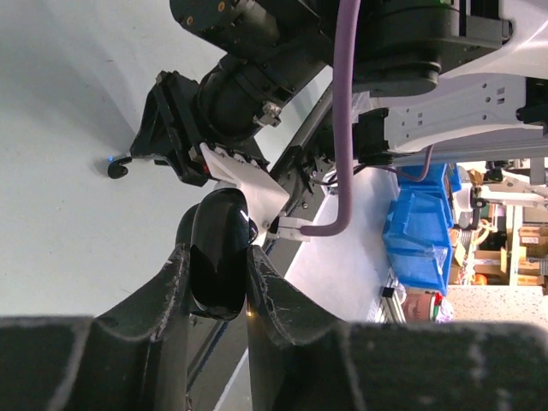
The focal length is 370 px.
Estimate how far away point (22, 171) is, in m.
0.290
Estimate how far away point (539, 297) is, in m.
3.254
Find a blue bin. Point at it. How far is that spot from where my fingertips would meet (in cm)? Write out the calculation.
Where the fingertips would meet: at (222, 253), depth: about 14.9 cm
Blue bin: at (403, 231), depth: about 85.9 cm
Ahead = object depth - fingertip depth = 85.9 - 14.9 = 71.0 cm
Right of the fingertips: about 41.7 cm
Down from the fingertips: about 4.1 cm
Straight-line distance = sqrt(ahead^2 + right^2 + down^2) = sqrt(71.0^2 + 41.7^2 + 4.1^2) = 82.4 cm
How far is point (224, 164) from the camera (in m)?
0.249
